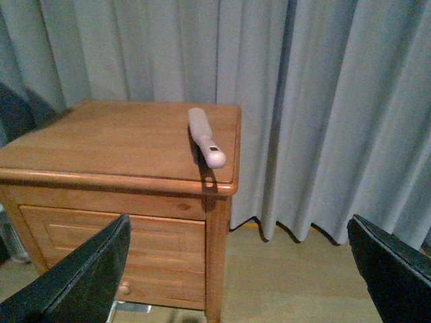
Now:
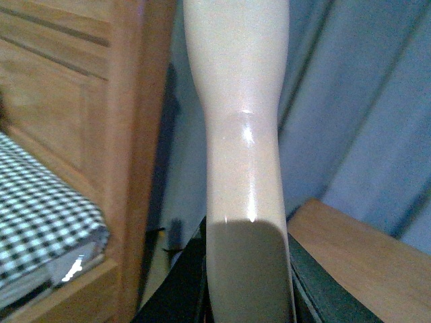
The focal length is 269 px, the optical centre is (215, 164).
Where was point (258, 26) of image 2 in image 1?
moved
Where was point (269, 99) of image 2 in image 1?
moved
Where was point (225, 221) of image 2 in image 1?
moved
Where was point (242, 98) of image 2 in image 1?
moved
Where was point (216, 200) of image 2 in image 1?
moved
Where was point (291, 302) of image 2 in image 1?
on the gripper
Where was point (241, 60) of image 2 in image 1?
moved
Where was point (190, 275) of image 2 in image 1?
on the gripper
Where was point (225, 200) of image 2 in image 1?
moved
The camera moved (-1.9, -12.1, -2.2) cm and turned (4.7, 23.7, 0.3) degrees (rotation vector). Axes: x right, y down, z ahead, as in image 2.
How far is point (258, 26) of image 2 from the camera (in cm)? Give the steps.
Match in image 1: it moved, so can't triangulate
Estimated depth ≈ 9.1 cm
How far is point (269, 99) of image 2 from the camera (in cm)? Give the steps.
Match in image 1: it moved, so can't triangulate
Estimated depth ≈ 8.7 cm
